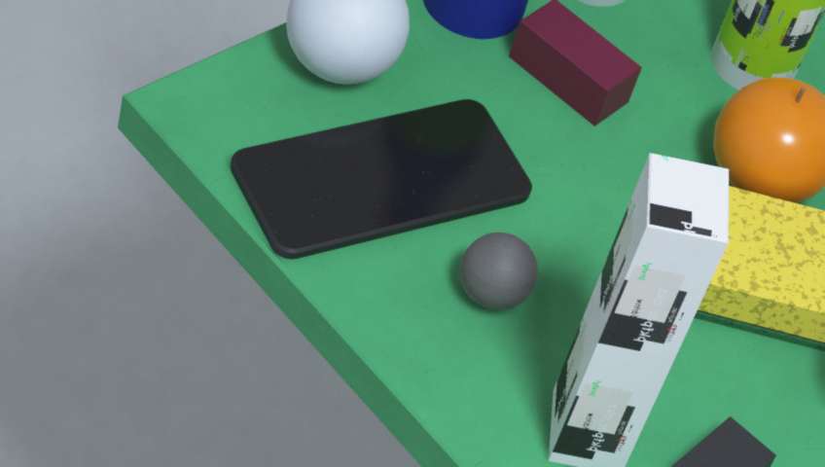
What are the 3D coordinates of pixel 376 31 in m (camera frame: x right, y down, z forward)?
(-0.019, -0.107, 1.307)

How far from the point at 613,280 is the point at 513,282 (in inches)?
4.60

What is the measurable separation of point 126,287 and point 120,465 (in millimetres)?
190

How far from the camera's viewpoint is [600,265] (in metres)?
1.304

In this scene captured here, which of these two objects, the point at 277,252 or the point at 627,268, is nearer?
the point at 627,268

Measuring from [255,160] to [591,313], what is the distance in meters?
0.218

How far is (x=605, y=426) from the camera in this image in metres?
1.189

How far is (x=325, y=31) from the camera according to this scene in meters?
1.304

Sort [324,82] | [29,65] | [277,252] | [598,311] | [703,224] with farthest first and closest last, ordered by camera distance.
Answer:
1. [29,65]
2. [324,82]
3. [277,252]
4. [598,311]
5. [703,224]

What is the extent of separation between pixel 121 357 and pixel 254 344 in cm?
11.9

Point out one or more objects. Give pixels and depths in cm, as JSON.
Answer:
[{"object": "ball", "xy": [499, 270], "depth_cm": 124.1}, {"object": "block", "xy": [574, 61], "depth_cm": 135.4}]

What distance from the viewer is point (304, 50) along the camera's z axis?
4.319 ft

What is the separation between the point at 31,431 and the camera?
81.57 inches

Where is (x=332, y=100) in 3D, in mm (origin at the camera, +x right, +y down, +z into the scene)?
(-44, -72, 1342)

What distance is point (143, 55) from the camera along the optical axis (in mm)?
2372

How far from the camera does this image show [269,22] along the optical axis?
7.985 ft

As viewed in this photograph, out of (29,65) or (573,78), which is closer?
(573,78)

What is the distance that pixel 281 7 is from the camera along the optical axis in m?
2.451
